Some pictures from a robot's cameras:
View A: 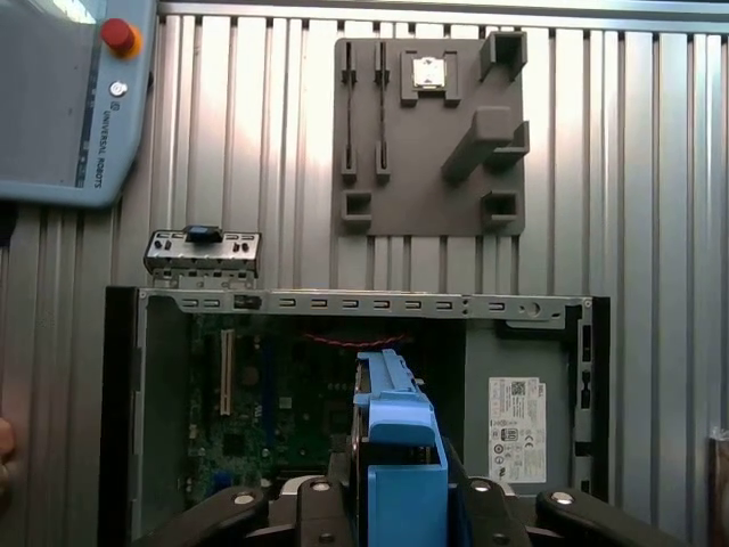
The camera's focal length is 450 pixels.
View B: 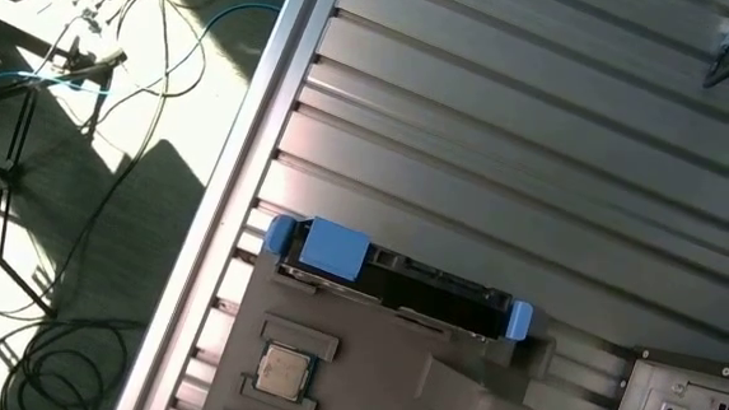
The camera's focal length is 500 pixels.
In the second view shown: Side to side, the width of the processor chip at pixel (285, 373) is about 3.4 centimeters.
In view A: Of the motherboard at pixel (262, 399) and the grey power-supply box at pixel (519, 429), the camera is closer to the grey power-supply box.
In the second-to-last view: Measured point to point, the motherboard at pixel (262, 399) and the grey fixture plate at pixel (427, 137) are 33.0 centimeters apart.
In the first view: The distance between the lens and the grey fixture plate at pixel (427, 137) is 49.1 centimeters.
